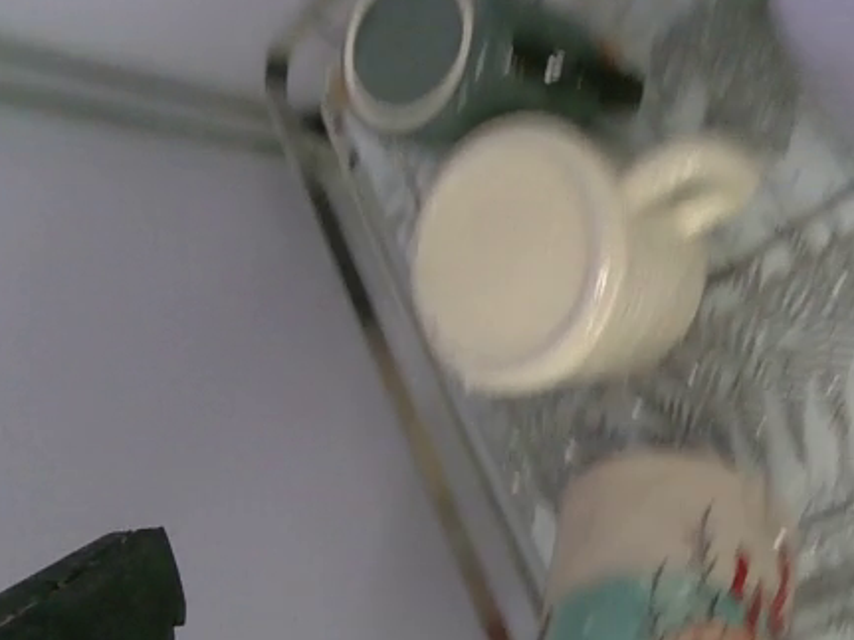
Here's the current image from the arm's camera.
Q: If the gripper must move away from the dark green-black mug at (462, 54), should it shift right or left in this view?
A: right
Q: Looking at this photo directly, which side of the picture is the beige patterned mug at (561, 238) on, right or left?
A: right
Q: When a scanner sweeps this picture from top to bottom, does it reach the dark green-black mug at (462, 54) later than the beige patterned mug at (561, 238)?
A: no
